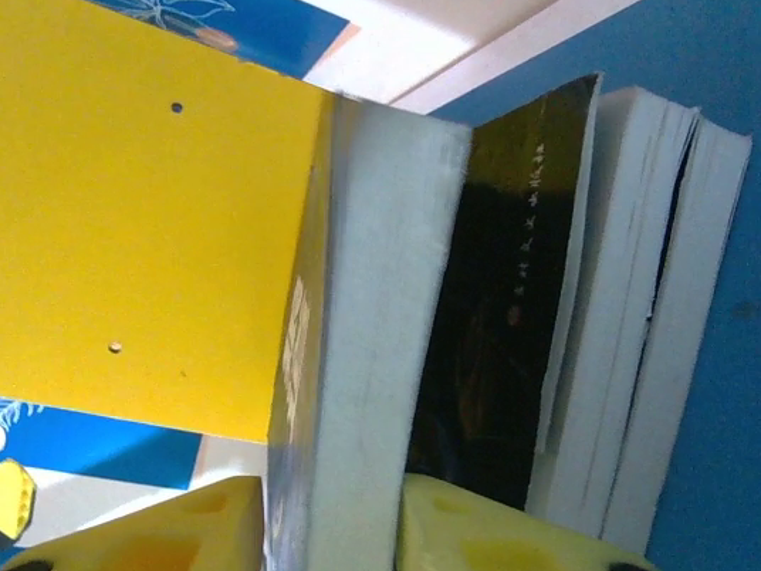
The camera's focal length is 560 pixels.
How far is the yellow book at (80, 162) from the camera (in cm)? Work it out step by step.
True size: about 20.2 cm
Opposite edges: (38, 402), (107, 10)
Apparent size = sqrt((107 - 38)^2 + (402 - 10)^2) = 398 px
Depth = focal length * true size / apparent size = 560 * 20.2 / 398 = 28.4 cm
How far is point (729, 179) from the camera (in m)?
0.127
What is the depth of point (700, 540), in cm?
12.0
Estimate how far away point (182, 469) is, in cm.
90.1
